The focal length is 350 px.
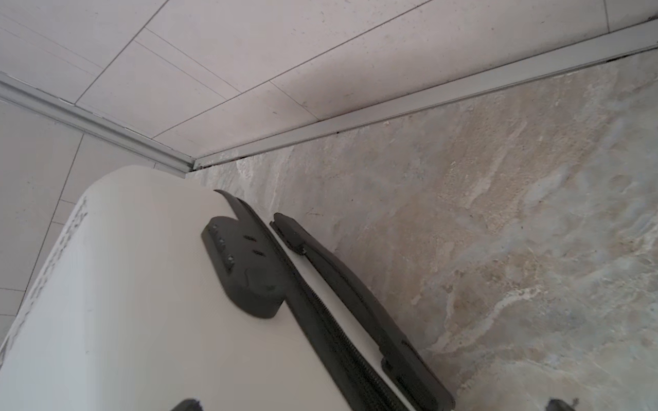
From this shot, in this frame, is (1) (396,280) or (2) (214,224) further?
(1) (396,280)

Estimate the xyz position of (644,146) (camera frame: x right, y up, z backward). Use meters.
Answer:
(0.202, 0.035, -0.203)

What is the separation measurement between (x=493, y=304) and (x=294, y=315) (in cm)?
14.7

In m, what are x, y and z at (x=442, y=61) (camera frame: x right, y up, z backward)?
(0.113, 0.130, -0.335)

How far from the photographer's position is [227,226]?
0.228 meters

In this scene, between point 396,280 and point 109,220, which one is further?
point 396,280

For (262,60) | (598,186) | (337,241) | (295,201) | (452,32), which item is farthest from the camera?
(295,201)

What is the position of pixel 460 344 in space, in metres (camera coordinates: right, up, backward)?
(0.100, -0.099, -0.249)

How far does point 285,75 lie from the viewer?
1.390 feet

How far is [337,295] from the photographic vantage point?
251mm

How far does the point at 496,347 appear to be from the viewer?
0.754 ft

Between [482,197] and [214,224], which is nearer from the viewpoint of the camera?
[214,224]

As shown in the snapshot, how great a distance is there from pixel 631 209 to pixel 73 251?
340 mm

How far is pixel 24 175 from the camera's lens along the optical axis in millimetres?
628

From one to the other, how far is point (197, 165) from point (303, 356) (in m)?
0.650

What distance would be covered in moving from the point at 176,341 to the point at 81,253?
0.089 metres

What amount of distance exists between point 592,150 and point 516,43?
0.120 metres

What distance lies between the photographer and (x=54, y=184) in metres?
0.651

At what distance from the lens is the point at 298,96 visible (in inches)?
17.97

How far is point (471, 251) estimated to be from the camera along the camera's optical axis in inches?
10.39

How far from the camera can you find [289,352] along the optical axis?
0.565 ft

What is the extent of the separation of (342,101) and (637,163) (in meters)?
0.314

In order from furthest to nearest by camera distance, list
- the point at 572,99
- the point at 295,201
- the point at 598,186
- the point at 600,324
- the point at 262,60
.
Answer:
1. the point at 295,201
2. the point at 262,60
3. the point at 572,99
4. the point at 598,186
5. the point at 600,324
